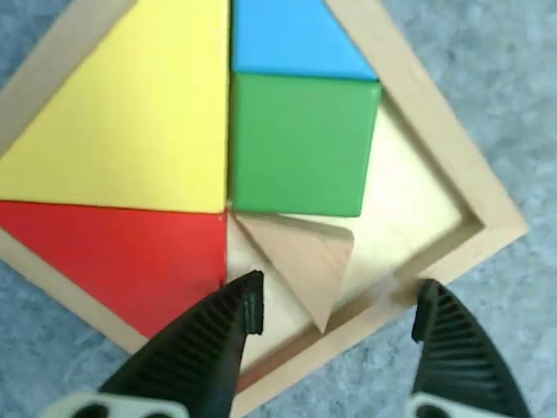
Tell me how far into the scene the red triangle at 112,253 sits, measured from the camera. Tell me briefly.
Answer:
12 cm from the camera.
Tell me if the surface at 435,170 is nearer to the camera than 30 cm.
Answer:
yes
Depth check: which is nearer the camera, the green square at 301,144 or the surface at 428,377? Tell me briefly.
Answer:
The surface at 428,377 is closest.
Camera-to-surface at 533,267 range? Tell me briefly.
Answer:
It's about 12 cm away.
Give me the depth of the plain wooden triangle at 301,257. Tell me briefly.
Answer:
11 cm or so.
In this picture, how far from the camera is the yellow triangle at 139,131? Tell me briefly.
Answer:
Its depth is about 10 cm.
In this image, is the surface at 277,171 over 26 cm away from the camera?
Answer:
no
